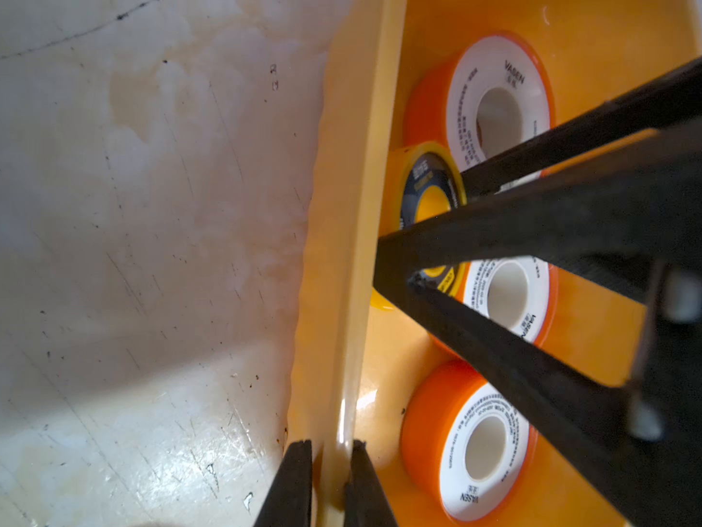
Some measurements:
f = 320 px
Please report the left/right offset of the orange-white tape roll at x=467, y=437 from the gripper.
My estimate is 69 mm right.
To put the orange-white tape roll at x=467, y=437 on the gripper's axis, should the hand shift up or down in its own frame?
You'd move down.
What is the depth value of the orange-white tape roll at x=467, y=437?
I'd estimate 151 mm.
